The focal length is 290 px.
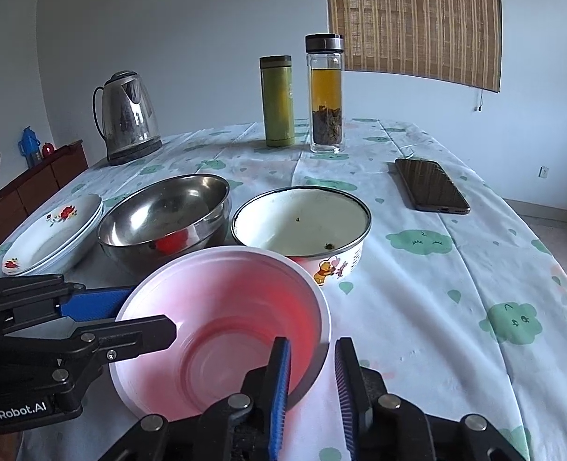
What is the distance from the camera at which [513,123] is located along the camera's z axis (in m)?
1.465

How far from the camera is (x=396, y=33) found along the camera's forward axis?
1.411 metres

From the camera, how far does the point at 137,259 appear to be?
0.195 m

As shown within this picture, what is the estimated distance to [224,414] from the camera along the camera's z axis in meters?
0.066

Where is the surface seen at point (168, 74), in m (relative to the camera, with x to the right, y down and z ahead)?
(-0.820, -1.123, 1.705)

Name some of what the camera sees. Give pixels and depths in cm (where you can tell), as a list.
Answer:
- steel kettle (126, 114): 62.4 cm
- green flask (278, 102): 51.4 cm
- pink plastic bowl (232, 305): 18.1 cm
- black phone (430, 186): 34.8 cm
- glass tea bottle (326, 94)
- white enamel bowl (302, 225): 27.3 cm

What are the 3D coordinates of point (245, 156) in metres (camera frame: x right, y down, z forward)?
(-0.071, -0.136, 0.516)

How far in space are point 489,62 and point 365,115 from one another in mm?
1004

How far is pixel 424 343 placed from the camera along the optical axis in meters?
0.163

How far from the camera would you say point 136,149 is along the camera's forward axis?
26.00 inches

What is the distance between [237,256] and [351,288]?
9.5 cm

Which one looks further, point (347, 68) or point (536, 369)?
point (347, 68)

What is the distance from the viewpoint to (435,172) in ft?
1.271

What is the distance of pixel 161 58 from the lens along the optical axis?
1.636 m

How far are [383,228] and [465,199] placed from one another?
156 millimetres

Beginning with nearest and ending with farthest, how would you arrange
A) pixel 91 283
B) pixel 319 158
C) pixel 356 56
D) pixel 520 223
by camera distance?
1. pixel 91 283
2. pixel 520 223
3. pixel 319 158
4. pixel 356 56

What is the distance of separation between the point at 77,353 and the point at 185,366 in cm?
8.5

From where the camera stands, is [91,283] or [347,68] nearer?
[91,283]
